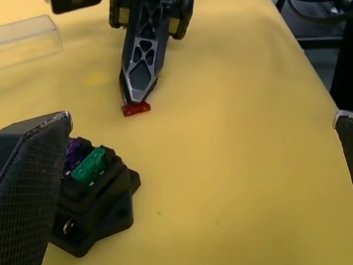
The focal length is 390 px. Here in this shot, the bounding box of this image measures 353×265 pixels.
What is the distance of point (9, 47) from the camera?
0.295 metres

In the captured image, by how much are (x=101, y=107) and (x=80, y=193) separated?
10.2 cm

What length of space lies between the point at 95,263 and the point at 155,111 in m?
0.101

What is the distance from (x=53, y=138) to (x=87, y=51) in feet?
0.744

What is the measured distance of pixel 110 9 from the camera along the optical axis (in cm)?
27.6

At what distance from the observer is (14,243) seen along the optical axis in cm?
6.8

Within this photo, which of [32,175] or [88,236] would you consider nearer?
[32,175]

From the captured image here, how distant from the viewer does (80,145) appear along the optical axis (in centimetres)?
16.8

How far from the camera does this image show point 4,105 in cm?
25.4

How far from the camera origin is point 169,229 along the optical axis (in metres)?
0.180

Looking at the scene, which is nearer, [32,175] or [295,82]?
[32,175]

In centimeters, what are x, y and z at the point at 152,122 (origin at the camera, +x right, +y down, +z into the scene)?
(-1.4, -0.6, 23.3)

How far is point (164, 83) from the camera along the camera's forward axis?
0.261m

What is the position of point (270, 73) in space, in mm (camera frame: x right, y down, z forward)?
(64, -40, 266)

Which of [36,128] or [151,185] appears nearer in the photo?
[36,128]

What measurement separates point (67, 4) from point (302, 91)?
166mm

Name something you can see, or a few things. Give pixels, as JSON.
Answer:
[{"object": "clear cover", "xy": [18, 41]}]

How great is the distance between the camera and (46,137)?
0.082 metres
